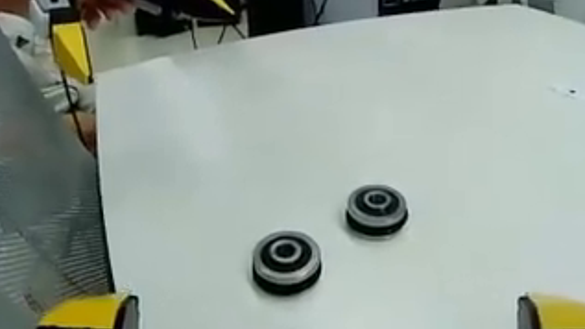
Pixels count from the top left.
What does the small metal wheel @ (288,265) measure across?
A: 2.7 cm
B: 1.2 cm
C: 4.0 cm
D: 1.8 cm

C

